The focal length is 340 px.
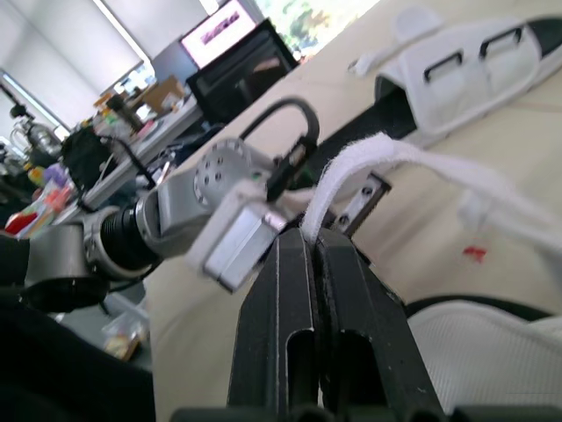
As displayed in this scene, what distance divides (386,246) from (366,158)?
185mm

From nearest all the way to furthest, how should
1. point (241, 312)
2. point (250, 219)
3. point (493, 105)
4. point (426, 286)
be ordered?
point (241, 312) < point (250, 219) < point (426, 286) < point (493, 105)

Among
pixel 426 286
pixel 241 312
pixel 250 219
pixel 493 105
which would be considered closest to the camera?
pixel 241 312

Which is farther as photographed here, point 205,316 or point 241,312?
point 205,316

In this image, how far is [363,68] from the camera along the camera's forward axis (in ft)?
1.655

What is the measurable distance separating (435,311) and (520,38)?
244 millimetres

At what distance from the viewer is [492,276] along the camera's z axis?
19.8 cm

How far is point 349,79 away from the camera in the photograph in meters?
0.518

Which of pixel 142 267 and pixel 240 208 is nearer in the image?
pixel 240 208

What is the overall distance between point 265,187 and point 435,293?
130mm

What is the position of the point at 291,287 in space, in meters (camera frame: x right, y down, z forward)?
(0.002, 0.015, 0.067)

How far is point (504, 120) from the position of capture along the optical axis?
283 millimetres

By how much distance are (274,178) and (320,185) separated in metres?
0.070

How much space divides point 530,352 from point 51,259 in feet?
1.073

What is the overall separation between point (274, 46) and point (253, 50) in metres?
0.090

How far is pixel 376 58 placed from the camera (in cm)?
50.7

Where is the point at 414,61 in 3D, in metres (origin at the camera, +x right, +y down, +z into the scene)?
(0.118, -0.134, 0.302)

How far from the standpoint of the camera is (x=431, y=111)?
28.5 centimetres

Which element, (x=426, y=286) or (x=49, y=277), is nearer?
(x=426, y=286)

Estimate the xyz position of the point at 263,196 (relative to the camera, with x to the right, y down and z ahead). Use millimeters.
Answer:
(-8, -7, 152)

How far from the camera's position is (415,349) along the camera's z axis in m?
0.060

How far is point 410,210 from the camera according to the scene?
10.65 inches

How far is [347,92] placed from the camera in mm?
490
